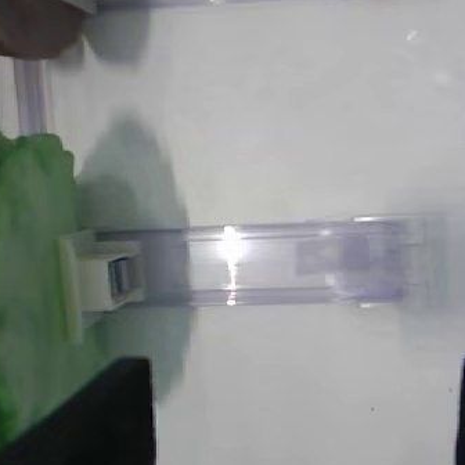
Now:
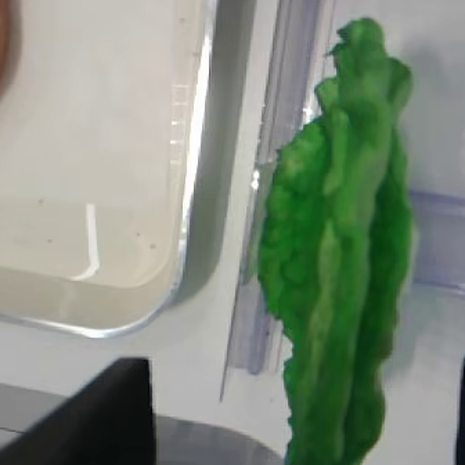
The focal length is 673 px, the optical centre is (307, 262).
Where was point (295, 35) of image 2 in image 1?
[33, 130]
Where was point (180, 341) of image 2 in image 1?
out of view
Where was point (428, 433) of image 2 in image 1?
[211, 428]
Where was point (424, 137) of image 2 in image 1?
[145, 188]
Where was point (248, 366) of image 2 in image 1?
hidden
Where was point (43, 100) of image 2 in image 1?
out of view
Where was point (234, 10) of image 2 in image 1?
out of view
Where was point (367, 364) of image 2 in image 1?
out of view
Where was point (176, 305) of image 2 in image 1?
out of view
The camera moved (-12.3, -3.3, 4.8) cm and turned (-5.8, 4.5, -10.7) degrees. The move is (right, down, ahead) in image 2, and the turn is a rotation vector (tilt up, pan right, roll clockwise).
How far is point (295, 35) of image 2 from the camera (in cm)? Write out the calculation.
Match in image 1: (33, 130)
Lens distortion: small
With the camera's turn undone = (33, 130) rotated by (5.8, -4.5, 10.7) degrees = (-2, -6)
Disparity in x = -2 − 295 = -297 px
Pixels from centre = -2 − 307 = -309 px
Depth = (focal length × move right − pixels from centre × move ahead) ÷ disparity = (673 × (-12.3) − (-309) × 4.8) ÷ (-297) = (-8277.9 − (-1483.2)) ÷ (-297) = -6794.7 ÷ (-297) = 22.9 cm
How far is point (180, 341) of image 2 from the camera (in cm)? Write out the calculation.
Match in image 1: out of view, so can't triangulate
Depth by eye ≈ 25.6 cm
